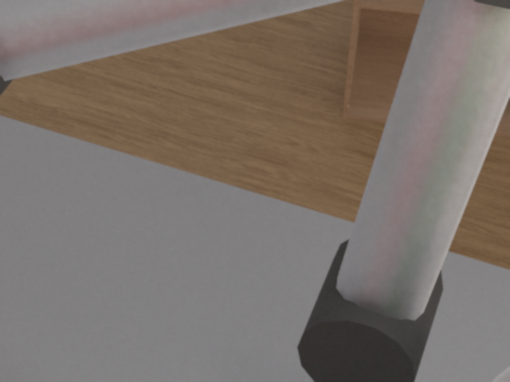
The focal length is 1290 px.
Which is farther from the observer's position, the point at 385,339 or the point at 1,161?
the point at 1,161

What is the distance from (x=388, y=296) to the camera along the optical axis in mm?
850

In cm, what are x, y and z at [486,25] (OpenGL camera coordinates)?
(12.4, 8.9, -69.2)

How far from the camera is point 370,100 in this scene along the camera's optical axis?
251.9cm

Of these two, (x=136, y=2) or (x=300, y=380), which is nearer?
(x=136, y=2)

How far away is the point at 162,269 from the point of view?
3.837 ft

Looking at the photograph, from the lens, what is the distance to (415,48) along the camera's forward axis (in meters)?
0.737

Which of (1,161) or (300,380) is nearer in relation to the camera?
(300,380)

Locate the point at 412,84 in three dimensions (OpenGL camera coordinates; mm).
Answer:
(91, 61, -745)

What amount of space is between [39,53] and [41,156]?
48.1 cm

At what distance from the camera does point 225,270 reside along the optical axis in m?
1.170

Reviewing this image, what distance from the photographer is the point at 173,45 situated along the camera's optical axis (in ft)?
8.684

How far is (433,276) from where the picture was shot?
0.851 m

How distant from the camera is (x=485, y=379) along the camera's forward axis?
1087 millimetres

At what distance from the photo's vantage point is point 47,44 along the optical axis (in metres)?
0.798

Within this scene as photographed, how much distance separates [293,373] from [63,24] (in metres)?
0.421

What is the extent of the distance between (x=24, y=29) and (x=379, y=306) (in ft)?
0.963

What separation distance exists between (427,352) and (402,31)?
5.369 ft

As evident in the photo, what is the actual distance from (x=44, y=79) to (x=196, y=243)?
1.428 metres

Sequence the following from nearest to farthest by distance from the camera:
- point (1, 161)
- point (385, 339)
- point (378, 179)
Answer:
point (378, 179), point (385, 339), point (1, 161)

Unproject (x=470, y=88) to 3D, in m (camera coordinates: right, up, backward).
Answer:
(0.121, 0.057, -0.724)

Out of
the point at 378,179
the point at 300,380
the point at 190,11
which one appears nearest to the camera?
the point at 190,11

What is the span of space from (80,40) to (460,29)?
0.774 ft
